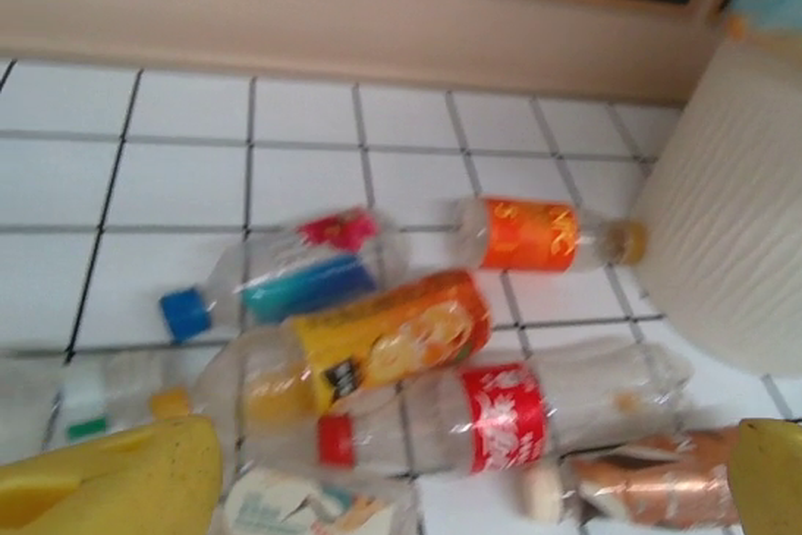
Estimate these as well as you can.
From the camera's viewpoint, would 'go right of the red cap at x=333, y=430' be a good hint for finding the orange NFC label at x=532, y=235?
A: no B: yes
B

If x increases rightward in the image, is the image x of the red cap at x=333, y=430 minus the image x of the orange NFC label at x=532, y=235 positive or negative?
A: positive B: negative
B

